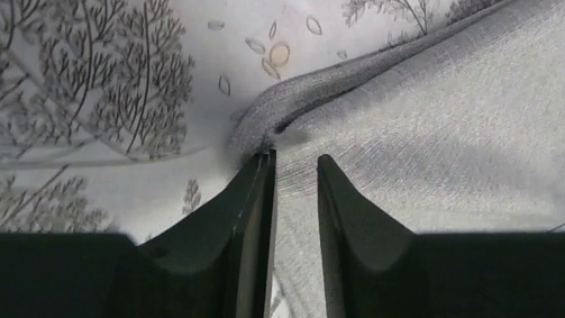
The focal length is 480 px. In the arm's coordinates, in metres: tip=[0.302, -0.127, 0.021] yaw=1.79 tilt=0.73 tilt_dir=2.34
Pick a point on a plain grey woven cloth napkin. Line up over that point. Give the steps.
Plain grey woven cloth napkin: pixel (461, 120)
Where the gripper would land: (270, 141)
Gap right in the image ≈ 0.100 m
Gap up in the image ≈ -0.027 m (as if seen from straight overhead; perspective puts the point's pixel above the landing spot)
Image right, in the arm's axes = (cos(yaw), sin(yaw)) = (cos(1.79), sin(1.79)) = (-0.217, 0.976)
Image up, in the arm's axes = (-sin(yaw), cos(yaw)) = (-0.976, -0.217)
Move = gap right × image right + gap up × image up = 0.100 × (-0.217, 0.976) + (-0.027) × (-0.976, -0.217) = (0.005, 0.103) m
New position = tip + move = (0.302, -0.127) + (0.005, 0.103) = (0.307, -0.024) m
Length of the move = √(0.005² + 0.103²) = 0.103 m
Lined up already (within 0.02 m)? 0.103 ≥ 0.02, so no
